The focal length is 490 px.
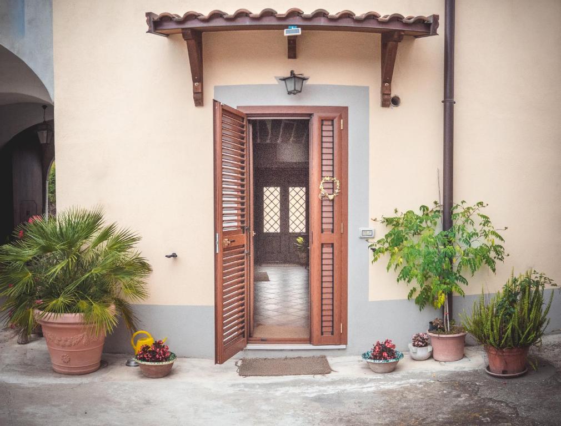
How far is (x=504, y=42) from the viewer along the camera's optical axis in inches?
201

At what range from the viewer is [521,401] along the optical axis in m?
3.71

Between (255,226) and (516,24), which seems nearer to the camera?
(516,24)

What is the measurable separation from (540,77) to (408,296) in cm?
272

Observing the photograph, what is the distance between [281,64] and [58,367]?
358 cm

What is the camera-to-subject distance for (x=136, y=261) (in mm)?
4875

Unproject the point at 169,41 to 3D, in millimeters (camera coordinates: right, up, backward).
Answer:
(-1112, 1726, -4941)

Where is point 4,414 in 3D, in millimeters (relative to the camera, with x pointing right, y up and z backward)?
(-2018, -1477, -3602)

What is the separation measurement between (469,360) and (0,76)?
272 inches

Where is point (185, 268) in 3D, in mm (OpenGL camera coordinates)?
(-964, -559, -4980)

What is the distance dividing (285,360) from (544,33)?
14.2ft

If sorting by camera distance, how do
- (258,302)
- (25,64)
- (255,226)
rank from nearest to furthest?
1. (25,64)
2. (258,302)
3. (255,226)

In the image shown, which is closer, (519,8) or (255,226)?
(519,8)

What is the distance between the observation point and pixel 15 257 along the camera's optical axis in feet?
14.3

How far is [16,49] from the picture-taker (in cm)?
532

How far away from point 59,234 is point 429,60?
3.96m

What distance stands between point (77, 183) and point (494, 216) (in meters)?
4.34

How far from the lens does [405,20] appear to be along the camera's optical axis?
441cm

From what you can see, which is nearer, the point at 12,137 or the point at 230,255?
the point at 230,255

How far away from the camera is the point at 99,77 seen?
197 inches

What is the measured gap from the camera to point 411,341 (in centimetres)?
493

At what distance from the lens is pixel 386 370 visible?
4441 millimetres

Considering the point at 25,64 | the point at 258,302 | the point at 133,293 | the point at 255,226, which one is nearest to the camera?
the point at 133,293
